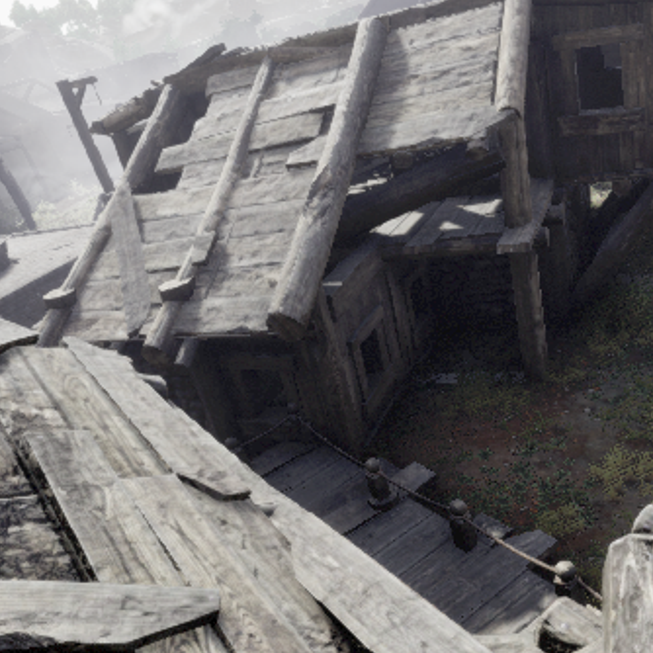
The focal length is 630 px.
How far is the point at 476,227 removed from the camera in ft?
33.8

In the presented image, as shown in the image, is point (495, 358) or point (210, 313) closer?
point (210, 313)

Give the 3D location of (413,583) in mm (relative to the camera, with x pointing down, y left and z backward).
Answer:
(2998, -1019, -6864)

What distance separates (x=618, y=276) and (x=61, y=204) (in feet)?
151

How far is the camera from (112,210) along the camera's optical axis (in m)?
11.8

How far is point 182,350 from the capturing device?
9.17 metres

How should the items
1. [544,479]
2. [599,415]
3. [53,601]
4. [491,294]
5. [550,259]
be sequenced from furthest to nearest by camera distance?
[491,294] → [550,259] → [599,415] → [544,479] → [53,601]

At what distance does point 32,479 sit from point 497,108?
7.95m

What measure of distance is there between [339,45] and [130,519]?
10.5 meters

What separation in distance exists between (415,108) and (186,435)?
23.8 ft

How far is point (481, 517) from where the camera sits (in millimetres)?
7581

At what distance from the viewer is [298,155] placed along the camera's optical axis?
1053 centimetres

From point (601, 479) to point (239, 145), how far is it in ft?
26.1

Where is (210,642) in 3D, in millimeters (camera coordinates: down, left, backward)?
(1436, 527, -2703)

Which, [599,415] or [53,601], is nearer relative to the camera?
[53,601]

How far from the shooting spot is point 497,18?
1034 cm

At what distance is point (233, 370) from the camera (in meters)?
10.2

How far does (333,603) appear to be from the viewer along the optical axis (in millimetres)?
3084

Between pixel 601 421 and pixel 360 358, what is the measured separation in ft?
12.7

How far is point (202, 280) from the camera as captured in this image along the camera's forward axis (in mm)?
9914

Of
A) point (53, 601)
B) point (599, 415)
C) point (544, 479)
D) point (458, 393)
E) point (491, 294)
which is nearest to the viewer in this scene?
point (53, 601)

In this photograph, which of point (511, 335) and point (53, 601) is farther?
point (511, 335)

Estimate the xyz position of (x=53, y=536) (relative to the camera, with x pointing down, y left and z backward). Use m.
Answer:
(1.08, 1.37, -3.16)
